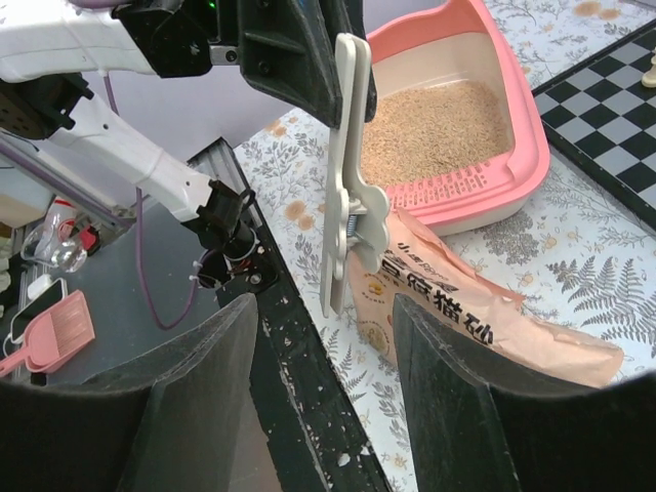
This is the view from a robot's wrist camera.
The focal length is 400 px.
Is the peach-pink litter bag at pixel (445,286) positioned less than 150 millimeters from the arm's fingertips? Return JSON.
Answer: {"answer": false}
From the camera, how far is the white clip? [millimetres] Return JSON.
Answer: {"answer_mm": 176}
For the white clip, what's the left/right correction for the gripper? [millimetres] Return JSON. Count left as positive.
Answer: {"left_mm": -13}
